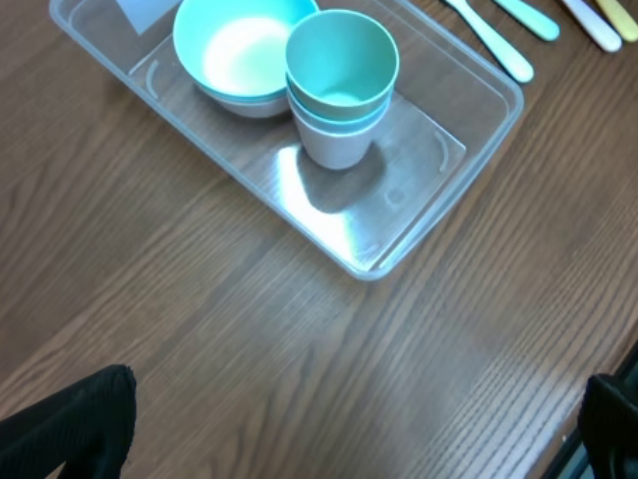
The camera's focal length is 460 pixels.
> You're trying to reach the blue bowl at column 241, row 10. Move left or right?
left
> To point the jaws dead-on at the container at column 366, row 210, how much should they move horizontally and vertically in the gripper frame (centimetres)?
0.6 right, then 9.2 down
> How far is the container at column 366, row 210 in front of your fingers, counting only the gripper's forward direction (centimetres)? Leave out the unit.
30.0
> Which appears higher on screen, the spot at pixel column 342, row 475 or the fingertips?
the fingertips
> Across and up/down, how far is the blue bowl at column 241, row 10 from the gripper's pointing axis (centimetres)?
10.7 left, then 6.8 up
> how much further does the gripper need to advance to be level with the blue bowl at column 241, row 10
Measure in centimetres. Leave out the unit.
38.2
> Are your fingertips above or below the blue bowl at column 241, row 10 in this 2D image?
below
